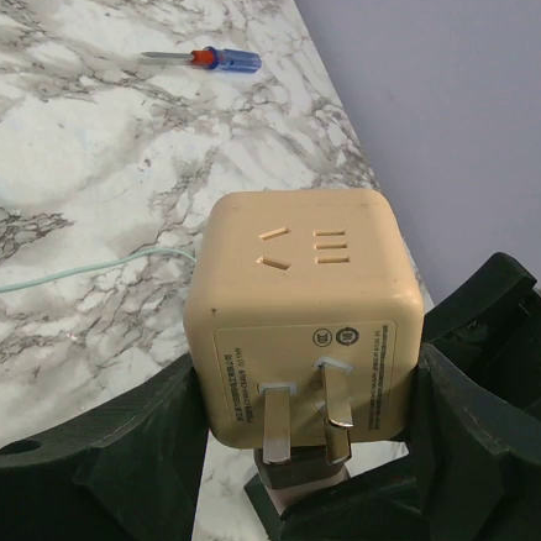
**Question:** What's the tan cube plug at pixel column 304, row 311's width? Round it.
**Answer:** 5 cm

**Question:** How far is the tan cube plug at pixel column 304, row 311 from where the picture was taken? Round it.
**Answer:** 11 cm

